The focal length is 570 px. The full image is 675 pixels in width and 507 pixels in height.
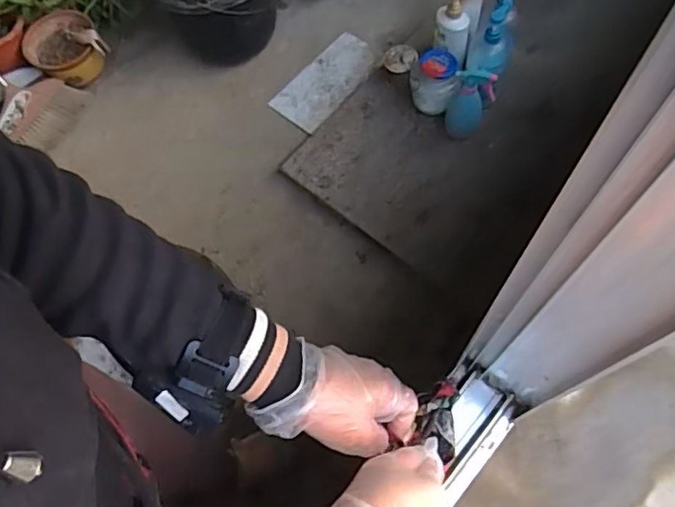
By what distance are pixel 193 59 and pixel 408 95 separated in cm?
60.9

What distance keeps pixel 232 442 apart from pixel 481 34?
992 millimetres

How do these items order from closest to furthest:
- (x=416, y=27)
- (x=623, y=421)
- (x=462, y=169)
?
(x=623, y=421), (x=462, y=169), (x=416, y=27)

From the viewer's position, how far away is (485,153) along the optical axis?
1300 millimetres

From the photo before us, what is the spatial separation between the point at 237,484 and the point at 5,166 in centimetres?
89.7

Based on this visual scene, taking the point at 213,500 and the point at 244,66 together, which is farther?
the point at 244,66

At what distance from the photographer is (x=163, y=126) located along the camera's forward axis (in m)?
1.467

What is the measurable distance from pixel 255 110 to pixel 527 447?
1.009m

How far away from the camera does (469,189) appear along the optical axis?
4.228ft

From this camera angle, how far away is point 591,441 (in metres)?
1.147

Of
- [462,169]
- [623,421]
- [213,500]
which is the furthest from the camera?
[462,169]

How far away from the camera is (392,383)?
1.400 ft

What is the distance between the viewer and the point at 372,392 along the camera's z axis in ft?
1.343

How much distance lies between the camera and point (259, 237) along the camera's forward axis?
1326 millimetres

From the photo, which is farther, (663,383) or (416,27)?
(416,27)

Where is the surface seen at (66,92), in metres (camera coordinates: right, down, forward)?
(-0.686, -0.407, 1.432)

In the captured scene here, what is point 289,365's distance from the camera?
376 millimetres

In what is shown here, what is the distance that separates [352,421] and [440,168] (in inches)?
39.46

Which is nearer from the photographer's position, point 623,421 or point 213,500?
point 213,500

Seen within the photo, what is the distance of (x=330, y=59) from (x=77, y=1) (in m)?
0.650

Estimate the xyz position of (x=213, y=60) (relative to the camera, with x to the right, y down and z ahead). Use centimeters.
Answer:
(-33.2, -51.7, 152.0)

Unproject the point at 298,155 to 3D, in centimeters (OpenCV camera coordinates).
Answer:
(-9.2, -23.1, 133.6)

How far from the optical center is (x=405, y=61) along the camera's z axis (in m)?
1.319
